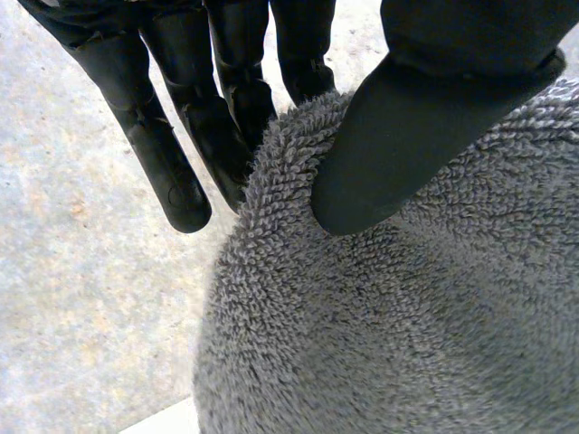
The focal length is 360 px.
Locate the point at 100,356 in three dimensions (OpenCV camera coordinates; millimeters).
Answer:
(-342, 247, 636)

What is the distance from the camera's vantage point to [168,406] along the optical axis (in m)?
0.666

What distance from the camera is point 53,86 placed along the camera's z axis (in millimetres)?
641

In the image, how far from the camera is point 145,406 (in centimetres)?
65.3

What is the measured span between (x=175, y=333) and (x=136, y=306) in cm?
9.0

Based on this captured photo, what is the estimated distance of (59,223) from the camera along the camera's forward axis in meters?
0.630

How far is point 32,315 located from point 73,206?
19.8cm

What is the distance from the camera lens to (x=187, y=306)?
69.5cm

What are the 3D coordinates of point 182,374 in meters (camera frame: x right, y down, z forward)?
(-0.208, 0.299, 0.681)

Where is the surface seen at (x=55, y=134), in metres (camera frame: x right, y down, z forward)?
(-0.425, -0.155, 0.637)

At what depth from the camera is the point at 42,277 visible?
24.19 inches

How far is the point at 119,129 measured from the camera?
2.217ft

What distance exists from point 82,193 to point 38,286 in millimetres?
176

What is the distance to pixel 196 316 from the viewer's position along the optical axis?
2.300 feet

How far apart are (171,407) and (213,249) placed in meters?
0.308

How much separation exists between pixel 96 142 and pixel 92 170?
0.176ft

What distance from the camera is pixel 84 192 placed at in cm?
64.7

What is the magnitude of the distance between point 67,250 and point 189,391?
13.72 inches
